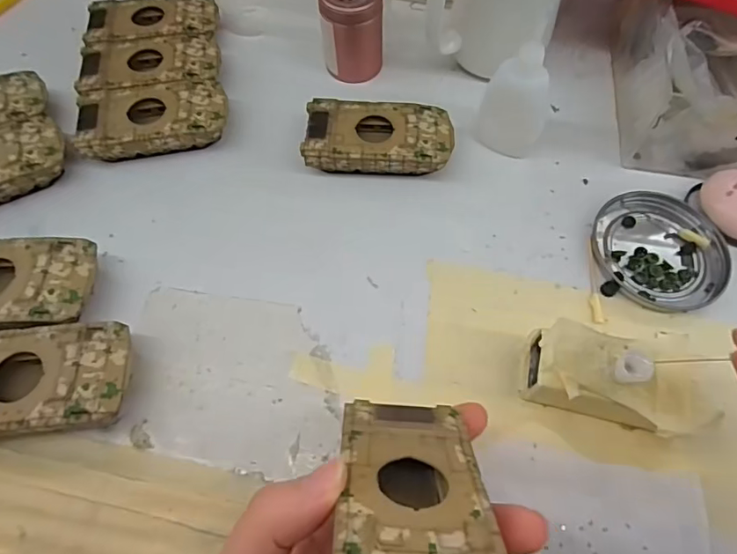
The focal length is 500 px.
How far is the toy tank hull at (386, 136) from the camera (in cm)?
34.1
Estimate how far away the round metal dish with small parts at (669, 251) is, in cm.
31.1
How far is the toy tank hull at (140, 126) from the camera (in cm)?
34.9
